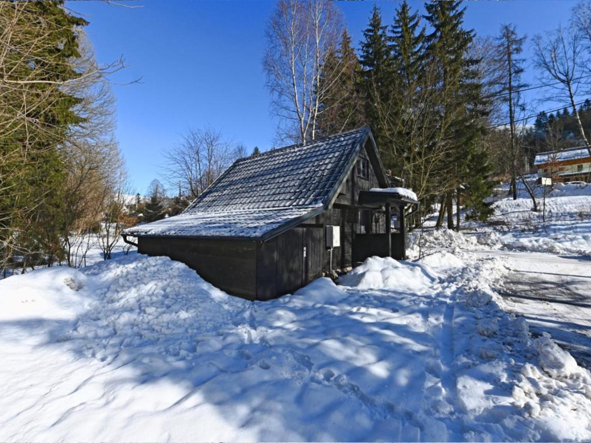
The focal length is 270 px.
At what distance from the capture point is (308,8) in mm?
15332

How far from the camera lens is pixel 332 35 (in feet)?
53.1

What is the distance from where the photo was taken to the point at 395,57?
20545 millimetres

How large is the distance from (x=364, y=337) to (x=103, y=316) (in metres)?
4.98

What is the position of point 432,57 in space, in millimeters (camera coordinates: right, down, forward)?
(9406, -11250, 18570)

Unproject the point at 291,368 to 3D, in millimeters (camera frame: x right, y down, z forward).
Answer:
(-58, 2027, 3754)

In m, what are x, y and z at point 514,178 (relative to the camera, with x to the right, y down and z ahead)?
(21.87, -4.35, 26.98)

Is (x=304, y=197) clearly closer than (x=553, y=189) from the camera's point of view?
Yes

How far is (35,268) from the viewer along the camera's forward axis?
406 inches

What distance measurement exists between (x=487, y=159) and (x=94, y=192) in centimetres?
2528

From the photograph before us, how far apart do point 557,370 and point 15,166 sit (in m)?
11.5

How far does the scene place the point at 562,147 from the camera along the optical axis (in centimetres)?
2760

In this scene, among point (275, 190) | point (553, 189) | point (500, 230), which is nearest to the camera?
point (275, 190)

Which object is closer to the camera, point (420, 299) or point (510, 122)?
point (420, 299)

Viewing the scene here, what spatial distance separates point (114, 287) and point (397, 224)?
62.8ft

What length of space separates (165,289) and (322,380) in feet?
14.8

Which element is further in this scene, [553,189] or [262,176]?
[553,189]

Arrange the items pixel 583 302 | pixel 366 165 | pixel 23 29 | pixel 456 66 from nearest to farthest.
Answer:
pixel 23 29
pixel 583 302
pixel 366 165
pixel 456 66

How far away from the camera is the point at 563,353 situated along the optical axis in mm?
3597

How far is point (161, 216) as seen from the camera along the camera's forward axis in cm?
3679

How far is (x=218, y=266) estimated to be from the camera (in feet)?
24.5

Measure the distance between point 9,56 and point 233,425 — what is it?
323 inches

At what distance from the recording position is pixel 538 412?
2.75 meters
